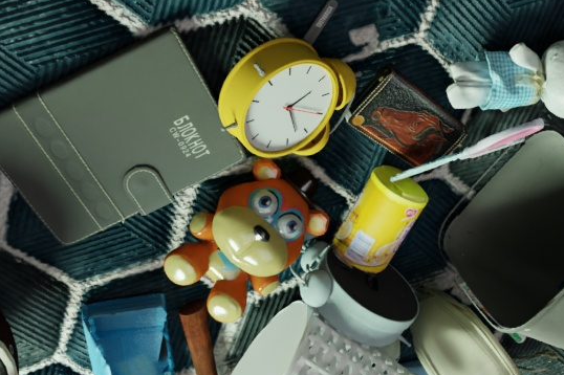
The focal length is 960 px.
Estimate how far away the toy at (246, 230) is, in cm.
98.6
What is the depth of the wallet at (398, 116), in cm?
101.0
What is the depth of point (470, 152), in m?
1.016
